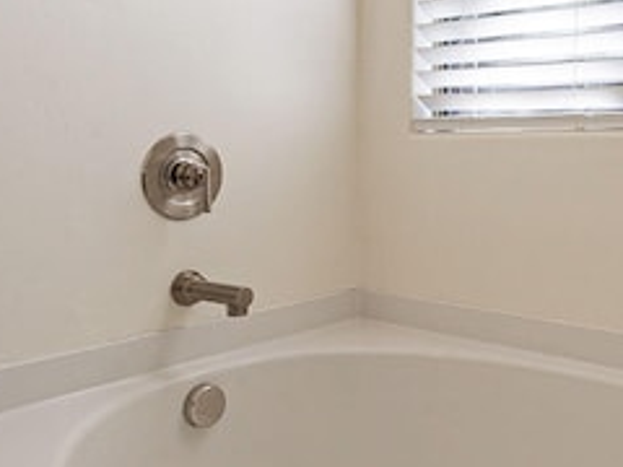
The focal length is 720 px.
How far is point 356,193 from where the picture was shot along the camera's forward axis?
167 cm

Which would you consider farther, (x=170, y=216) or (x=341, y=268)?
(x=341, y=268)

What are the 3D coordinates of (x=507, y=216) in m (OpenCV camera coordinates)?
(0.39, -0.03, 1.37)

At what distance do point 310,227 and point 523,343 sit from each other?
1.68 ft

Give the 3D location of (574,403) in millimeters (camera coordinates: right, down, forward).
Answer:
(447, 285, 1199)

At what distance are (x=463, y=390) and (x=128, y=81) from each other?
0.81 m

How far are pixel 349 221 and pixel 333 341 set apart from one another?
11.1 inches

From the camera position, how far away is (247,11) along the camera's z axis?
1423 mm

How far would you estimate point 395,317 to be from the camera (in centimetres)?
162

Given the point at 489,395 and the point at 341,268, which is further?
the point at 341,268

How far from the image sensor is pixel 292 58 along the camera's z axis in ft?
4.95

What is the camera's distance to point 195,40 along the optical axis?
1.36 m

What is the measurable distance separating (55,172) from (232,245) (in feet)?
1.18

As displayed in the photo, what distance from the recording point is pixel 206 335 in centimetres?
144

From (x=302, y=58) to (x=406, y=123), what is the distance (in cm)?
26

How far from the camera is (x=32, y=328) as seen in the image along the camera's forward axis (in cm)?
125

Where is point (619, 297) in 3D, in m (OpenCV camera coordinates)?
(0.54, 0.11, 1.21)

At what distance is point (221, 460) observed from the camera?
4.53 ft

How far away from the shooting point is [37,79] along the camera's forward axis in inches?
47.2

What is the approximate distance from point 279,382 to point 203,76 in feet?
1.93
